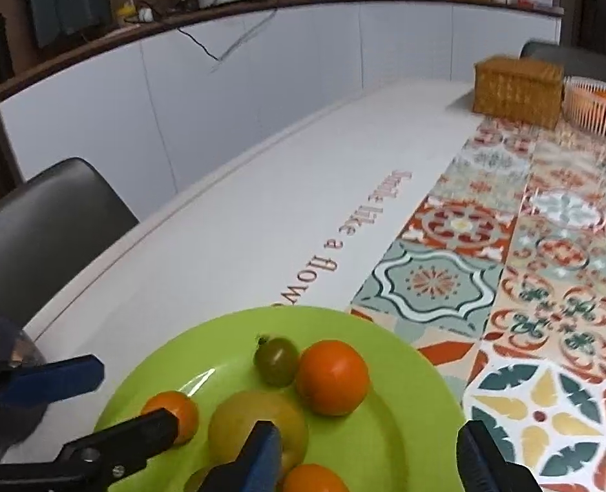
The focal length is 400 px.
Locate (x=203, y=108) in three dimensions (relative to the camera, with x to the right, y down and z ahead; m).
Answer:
(-0.299, -0.407, 1.101)

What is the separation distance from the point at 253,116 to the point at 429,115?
0.756 meters

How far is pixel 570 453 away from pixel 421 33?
180.4cm

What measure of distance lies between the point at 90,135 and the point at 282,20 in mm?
775

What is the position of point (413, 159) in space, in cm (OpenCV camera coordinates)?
(13.8, -11.4, 49.3)

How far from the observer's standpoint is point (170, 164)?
3.469 feet

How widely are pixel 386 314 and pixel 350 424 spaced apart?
0.313 feet

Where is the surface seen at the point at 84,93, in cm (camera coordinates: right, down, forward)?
(-51.5, -37.4, 78.3)

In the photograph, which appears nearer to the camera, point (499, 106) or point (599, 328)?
point (599, 328)

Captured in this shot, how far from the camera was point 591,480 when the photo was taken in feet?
0.475

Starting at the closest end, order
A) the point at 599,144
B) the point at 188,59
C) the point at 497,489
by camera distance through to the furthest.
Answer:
the point at 497,489, the point at 599,144, the point at 188,59

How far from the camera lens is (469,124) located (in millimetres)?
606

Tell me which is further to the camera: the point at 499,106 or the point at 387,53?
the point at 387,53

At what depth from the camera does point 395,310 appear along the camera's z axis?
0.279m

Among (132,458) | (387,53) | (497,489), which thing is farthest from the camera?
(387,53)

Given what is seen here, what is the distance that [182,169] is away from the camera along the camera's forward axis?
1.095 m

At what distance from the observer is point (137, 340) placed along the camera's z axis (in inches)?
11.61

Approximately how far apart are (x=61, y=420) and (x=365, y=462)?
0.225m

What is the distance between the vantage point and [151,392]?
0.750 ft

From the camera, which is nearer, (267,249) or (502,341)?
(502,341)

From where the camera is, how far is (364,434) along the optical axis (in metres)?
0.195

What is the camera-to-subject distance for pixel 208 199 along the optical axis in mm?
479

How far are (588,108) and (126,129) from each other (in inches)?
39.76
